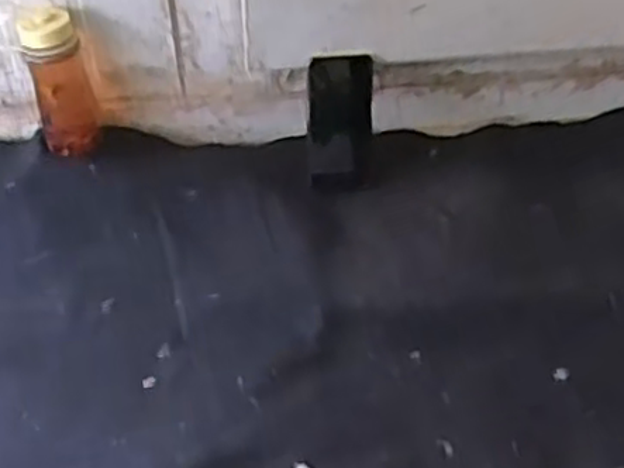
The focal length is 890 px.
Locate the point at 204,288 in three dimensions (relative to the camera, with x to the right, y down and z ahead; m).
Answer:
(-0.125, 0.063, 1.029)

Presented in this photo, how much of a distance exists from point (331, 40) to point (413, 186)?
0.683 ft

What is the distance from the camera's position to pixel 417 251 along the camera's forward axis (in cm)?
104.4

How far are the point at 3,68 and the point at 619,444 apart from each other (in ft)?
2.727

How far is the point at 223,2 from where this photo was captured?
105.5 cm

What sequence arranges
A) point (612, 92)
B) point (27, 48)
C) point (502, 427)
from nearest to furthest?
point (502, 427) < point (27, 48) < point (612, 92)

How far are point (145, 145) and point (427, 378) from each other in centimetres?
45.4

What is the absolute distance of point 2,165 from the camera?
114.2 centimetres

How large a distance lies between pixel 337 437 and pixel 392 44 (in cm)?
47.0

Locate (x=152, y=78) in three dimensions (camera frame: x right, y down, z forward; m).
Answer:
(-0.203, -0.199, 1.122)

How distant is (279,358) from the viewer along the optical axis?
3.132 ft

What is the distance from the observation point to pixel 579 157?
44.76 inches

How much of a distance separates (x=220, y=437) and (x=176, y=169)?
0.364m

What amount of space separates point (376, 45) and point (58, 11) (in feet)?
1.240

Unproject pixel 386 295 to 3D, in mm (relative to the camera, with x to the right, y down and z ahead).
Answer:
(83, 69, 1007)

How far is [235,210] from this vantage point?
108.6 cm

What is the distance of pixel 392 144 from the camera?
1.191 meters

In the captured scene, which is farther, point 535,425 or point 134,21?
point 134,21

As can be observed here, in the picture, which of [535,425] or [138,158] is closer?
[535,425]

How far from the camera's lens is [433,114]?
118.4cm

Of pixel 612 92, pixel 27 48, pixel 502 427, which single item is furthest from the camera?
pixel 612 92

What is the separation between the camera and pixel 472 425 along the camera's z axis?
36.21 inches

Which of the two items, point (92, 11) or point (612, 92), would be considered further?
point (612, 92)
